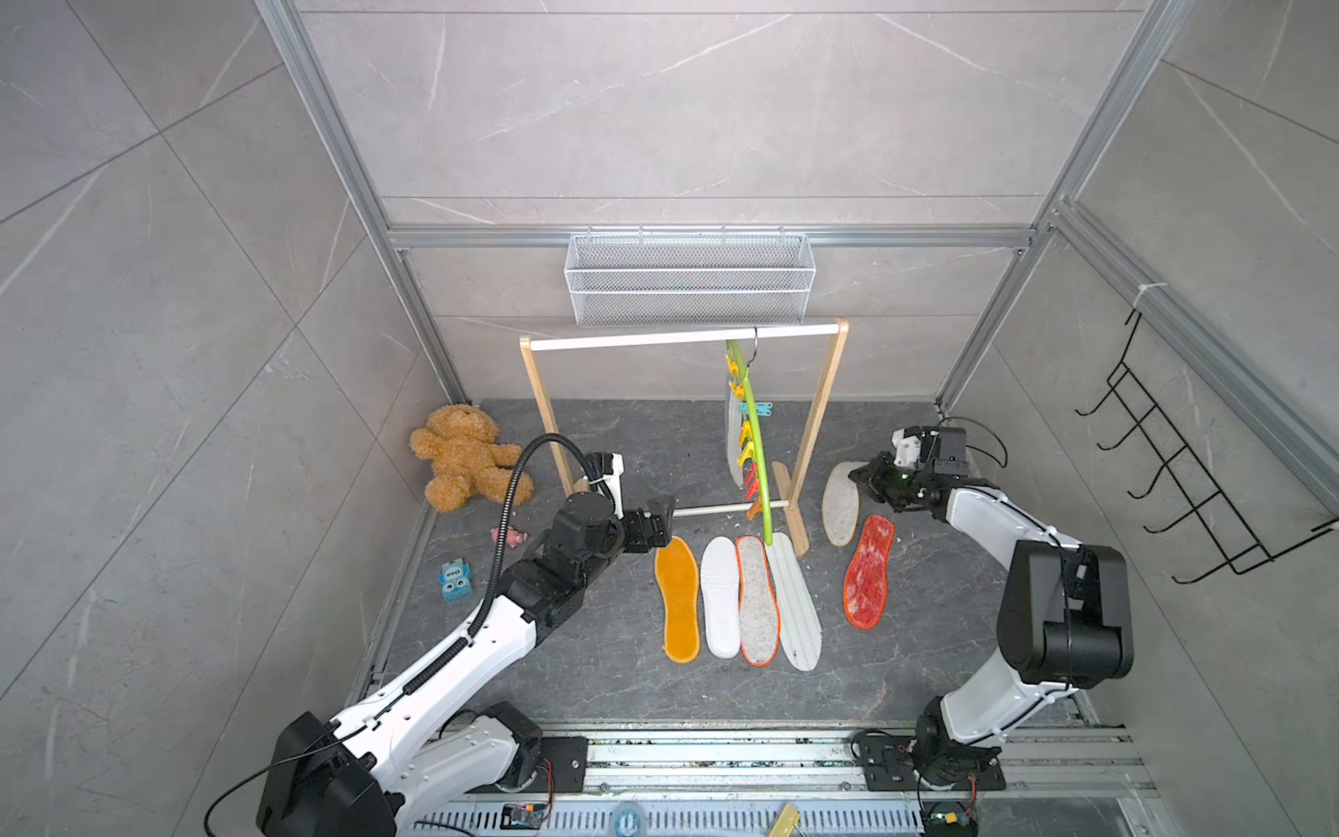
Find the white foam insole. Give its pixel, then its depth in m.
(722, 602), 0.906 m
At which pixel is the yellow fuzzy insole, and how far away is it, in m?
(678, 578), 0.942 m
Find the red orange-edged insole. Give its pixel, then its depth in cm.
(867, 575), 94.6 cm
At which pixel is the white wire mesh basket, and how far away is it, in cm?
(628, 289), 95.1 cm
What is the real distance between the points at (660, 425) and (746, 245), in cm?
44.4
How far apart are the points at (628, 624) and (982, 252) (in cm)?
97.4
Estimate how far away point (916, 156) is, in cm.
84.7
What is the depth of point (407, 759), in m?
0.43
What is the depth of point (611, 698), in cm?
81.5
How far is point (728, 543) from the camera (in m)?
0.99
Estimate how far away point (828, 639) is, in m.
0.87
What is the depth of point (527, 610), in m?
0.54
